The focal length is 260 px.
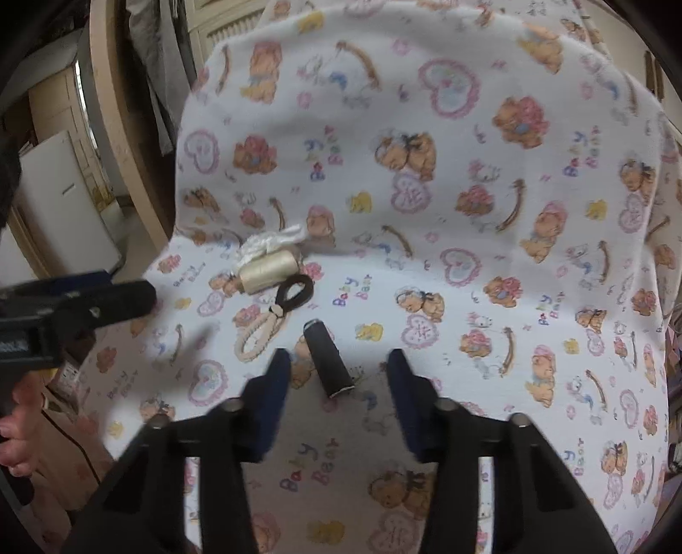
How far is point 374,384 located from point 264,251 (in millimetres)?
134

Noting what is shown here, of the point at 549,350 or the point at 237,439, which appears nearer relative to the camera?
the point at 237,439

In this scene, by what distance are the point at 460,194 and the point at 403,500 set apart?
6.90 inches

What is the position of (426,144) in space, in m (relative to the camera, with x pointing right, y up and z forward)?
(0.049, 0.081, 0.125)

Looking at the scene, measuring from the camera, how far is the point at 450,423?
0.066m

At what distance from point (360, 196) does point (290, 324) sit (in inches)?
4.02

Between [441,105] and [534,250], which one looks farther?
[534,250]

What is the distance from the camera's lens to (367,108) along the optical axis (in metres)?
0.122

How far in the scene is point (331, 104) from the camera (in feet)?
0.405

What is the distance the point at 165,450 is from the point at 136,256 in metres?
1.494

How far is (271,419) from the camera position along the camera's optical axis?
0.079 meters

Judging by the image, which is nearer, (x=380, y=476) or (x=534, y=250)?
(x=380, y=476)

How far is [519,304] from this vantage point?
175mm

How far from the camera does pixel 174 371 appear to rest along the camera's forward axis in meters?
0.161

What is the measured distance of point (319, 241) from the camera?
0.688ft

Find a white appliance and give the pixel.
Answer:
(64, 205)

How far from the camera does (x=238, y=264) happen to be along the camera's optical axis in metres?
0.207

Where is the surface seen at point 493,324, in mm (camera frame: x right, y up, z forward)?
(114, -27, 168)
